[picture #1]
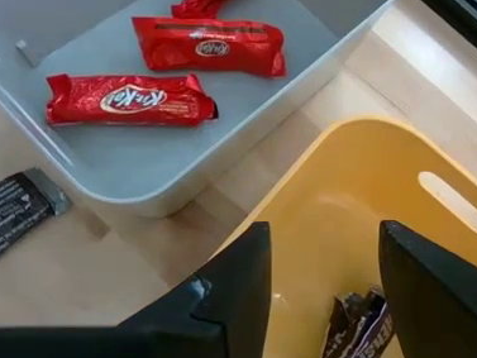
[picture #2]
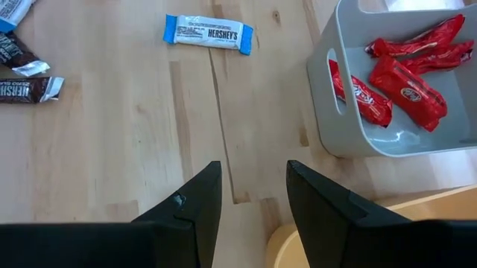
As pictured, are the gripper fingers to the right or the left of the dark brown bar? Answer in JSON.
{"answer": "right"}
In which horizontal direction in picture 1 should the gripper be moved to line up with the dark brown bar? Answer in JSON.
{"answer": "right"}
